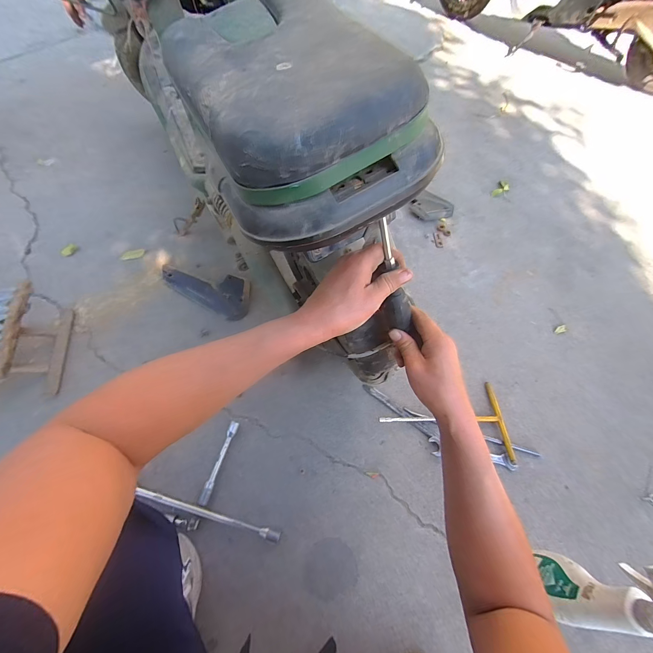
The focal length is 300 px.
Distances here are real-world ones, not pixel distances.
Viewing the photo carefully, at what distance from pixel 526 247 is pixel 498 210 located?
187 mm

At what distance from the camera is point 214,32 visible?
0.27m

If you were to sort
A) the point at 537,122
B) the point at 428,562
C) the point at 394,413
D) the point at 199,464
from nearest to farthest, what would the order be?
the point at 428,562 → the point at 199,464 → the point at 394,413 → the point at 537,122

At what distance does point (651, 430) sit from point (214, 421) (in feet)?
3.31

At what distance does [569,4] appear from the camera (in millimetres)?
1236

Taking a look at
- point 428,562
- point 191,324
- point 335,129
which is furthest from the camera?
point 191,324

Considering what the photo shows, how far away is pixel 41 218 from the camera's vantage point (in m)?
0.95

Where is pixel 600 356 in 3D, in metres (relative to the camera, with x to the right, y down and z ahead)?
(0.719, 0.078, 0.783)

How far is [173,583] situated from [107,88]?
174.8 cm

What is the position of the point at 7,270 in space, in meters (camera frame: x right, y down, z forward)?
(-0.896, -0.156, 0.837)

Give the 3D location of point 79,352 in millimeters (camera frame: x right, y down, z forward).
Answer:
(-610, 65, 736)

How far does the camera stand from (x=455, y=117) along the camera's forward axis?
4.225ft

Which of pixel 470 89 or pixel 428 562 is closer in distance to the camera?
pixel 428 562

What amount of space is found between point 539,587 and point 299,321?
1.175 ft

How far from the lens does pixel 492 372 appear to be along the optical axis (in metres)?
0.75

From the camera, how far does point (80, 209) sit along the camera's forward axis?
972 mm

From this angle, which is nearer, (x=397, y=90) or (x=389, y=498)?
(x=397, y=90)

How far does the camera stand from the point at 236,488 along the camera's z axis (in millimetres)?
611

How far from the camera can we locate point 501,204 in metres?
1.04

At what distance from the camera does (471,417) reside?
0.33 metres

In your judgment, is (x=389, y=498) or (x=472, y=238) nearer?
(x=389, y=498)

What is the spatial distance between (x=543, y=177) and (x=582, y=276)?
1.358 ft

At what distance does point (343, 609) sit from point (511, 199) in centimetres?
124.1
